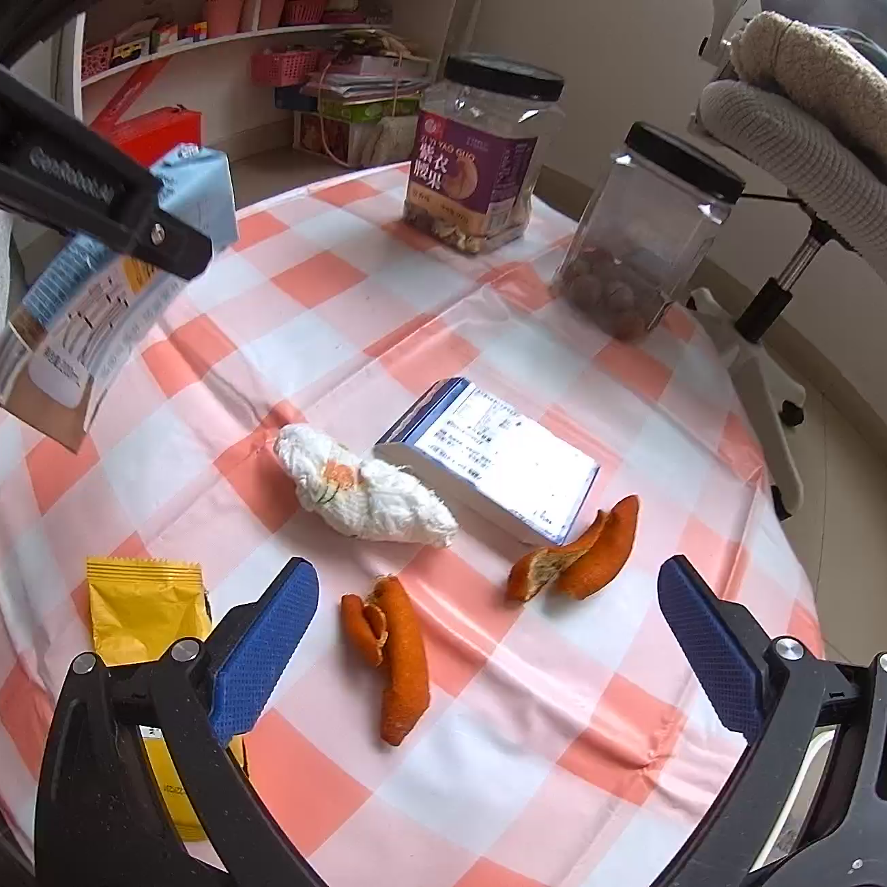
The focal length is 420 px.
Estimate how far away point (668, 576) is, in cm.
10.1
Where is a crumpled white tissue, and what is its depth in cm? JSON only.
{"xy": [361, 495], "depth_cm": 17.2}
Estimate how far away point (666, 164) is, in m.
0.21
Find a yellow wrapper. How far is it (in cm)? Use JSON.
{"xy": [147, 614], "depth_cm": 12.5}
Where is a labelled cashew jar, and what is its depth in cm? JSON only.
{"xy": [474, 157], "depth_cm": 26.0}
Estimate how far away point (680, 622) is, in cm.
9.2
